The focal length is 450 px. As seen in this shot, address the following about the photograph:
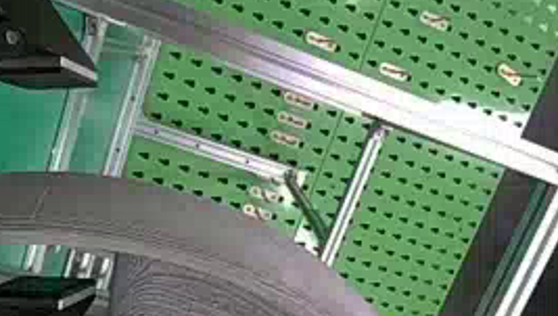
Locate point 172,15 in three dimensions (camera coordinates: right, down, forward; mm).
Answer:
(-60, -80, 261)

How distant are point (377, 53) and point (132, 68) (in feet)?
1.91

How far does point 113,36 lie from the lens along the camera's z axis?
790mm

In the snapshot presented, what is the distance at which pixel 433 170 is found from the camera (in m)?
1.20

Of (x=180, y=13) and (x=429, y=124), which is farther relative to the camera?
(x=429, y=124)

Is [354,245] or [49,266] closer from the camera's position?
[49,266]

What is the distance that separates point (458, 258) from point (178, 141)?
84.0 cm

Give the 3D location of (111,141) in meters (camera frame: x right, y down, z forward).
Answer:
(-0.382, -0.037, 1.037)

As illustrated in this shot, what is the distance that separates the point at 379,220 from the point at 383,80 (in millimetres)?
370

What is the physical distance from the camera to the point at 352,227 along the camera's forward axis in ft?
3.94

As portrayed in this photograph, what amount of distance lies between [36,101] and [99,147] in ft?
1.40

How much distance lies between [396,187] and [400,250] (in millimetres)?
183

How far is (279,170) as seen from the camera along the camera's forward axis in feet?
3.63

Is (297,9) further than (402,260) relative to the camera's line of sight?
No

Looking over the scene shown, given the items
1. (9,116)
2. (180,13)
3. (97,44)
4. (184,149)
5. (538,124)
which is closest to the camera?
(180,13)

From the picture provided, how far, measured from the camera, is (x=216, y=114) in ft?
3.60

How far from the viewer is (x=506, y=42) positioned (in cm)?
117.0

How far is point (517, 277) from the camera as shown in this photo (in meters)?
0.32

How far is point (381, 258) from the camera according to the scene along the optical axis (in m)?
1.23

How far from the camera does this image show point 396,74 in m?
1.14

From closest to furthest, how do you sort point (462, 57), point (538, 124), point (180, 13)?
point (180, 13), point (462, 57), point (538, 124)

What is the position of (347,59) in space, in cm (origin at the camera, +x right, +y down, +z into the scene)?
(17.0, -24.0, 112.0)

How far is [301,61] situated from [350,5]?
0.89 metres
